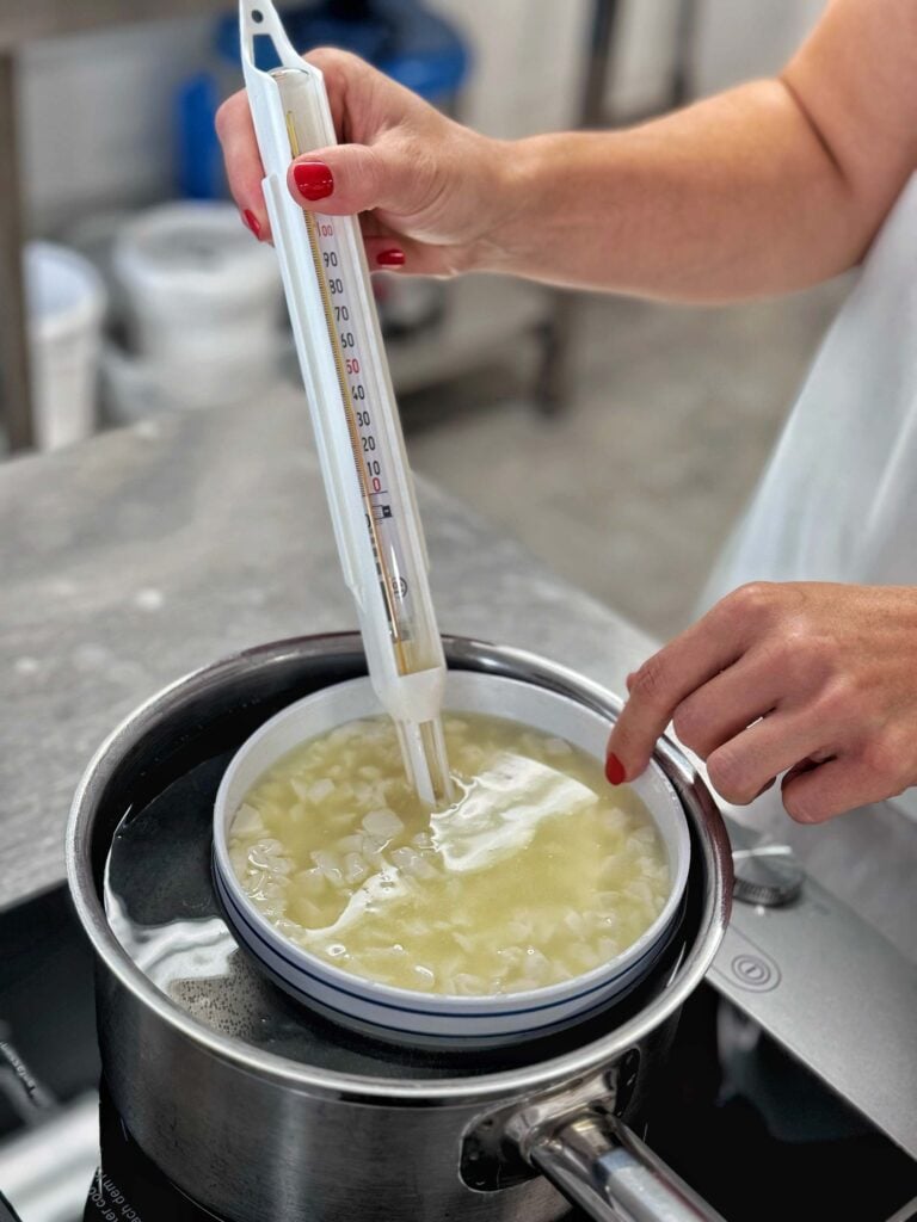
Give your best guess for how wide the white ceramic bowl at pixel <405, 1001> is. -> around 14.2cm
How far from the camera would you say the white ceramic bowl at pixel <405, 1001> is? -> around 67.3cm
